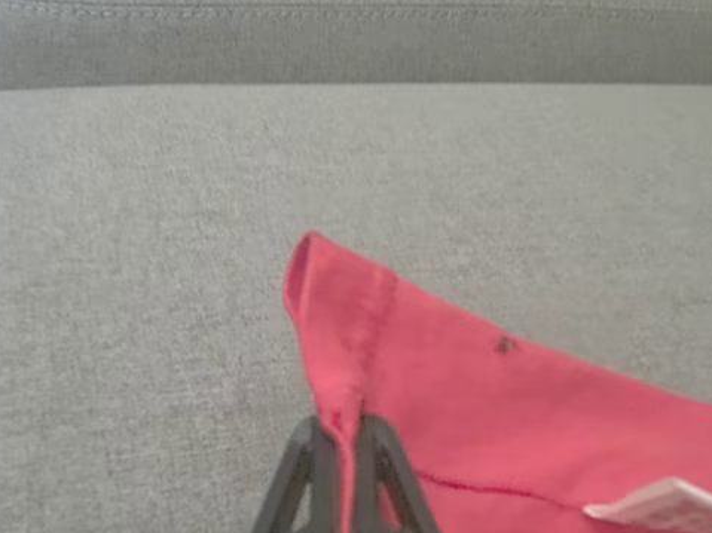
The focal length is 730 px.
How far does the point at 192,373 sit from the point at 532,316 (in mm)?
86

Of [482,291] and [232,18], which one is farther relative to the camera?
[232,18]

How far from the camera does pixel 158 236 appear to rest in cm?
19.2

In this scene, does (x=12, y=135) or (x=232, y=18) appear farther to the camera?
(x=232, y=18)

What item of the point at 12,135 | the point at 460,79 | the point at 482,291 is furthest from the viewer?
the point at 460,79

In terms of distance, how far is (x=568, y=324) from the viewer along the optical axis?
0.185m

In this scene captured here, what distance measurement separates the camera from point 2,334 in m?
0.159

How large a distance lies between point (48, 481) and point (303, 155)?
0.133m

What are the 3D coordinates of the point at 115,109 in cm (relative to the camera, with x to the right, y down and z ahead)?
(-7.9, -5.1, 24.6)

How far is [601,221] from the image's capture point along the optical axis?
0.732ft

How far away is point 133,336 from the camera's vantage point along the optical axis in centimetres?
16.4

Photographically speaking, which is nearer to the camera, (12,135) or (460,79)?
(12,135)

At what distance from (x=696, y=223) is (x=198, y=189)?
152 millimetres

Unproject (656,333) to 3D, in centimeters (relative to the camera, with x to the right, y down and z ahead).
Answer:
(7.7, 1.7, 18.7)

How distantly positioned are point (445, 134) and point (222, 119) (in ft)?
0.245

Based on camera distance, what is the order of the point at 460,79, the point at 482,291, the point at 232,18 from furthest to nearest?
1. the point at 460,79
2. the point at 232,18
3. the point at 482,291

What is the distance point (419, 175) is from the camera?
9.11 inches

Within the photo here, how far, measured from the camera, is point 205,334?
0.546 feet

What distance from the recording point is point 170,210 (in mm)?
202

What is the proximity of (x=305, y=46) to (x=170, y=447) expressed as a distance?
31.0 centimetres

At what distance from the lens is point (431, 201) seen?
0.221 meters

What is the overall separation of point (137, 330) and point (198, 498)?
0.154ft

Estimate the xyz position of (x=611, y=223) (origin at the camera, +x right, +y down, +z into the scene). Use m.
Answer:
(0.077, -0.012, 0.224)
